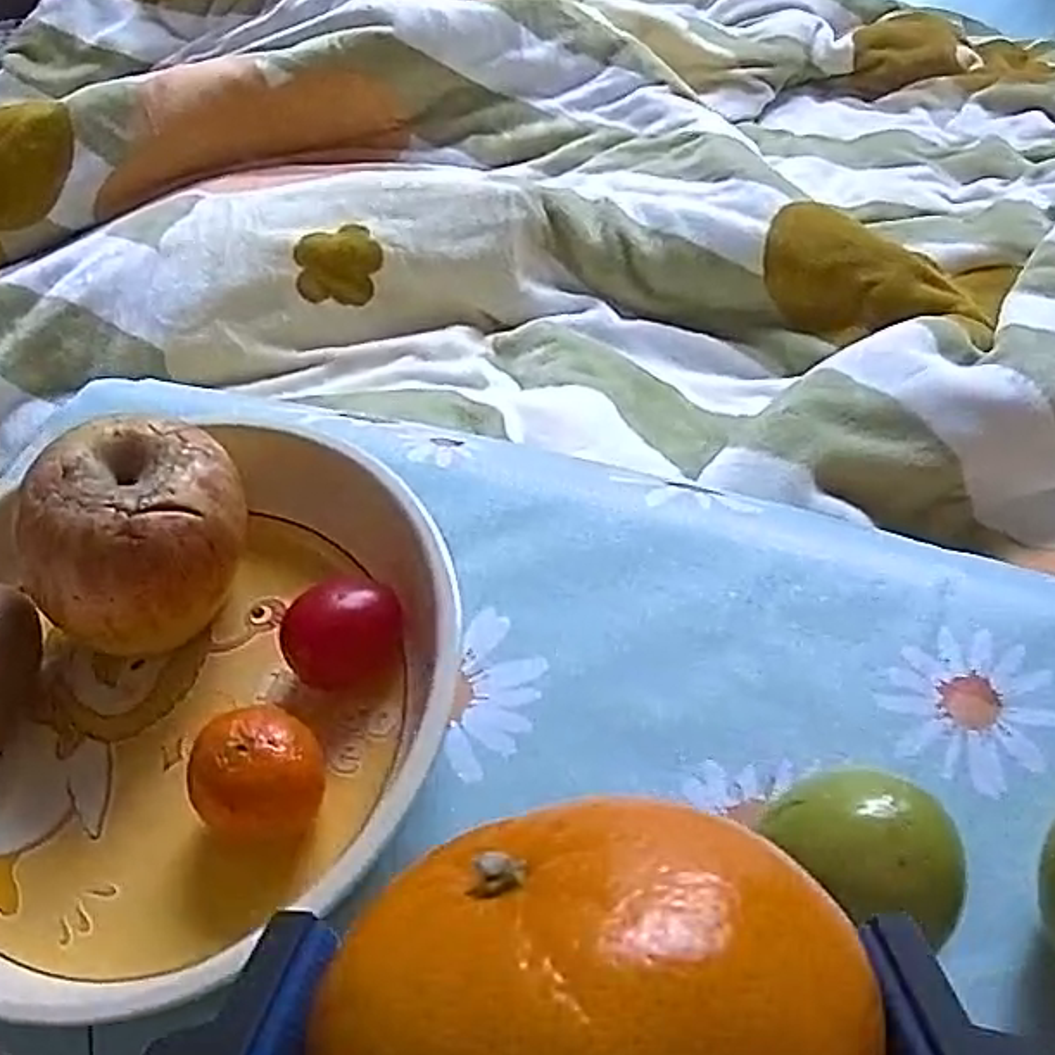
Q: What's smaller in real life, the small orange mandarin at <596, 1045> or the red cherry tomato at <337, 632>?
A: the red cherry tomato
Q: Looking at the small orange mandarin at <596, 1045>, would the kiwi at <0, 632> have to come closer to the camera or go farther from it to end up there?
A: closer
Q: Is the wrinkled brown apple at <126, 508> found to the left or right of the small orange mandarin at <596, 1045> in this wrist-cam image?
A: left
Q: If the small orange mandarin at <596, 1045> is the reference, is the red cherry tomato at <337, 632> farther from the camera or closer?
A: farther
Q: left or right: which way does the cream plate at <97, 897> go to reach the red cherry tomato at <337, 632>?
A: right
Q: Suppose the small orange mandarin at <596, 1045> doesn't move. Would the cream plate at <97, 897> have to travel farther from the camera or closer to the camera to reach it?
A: closer
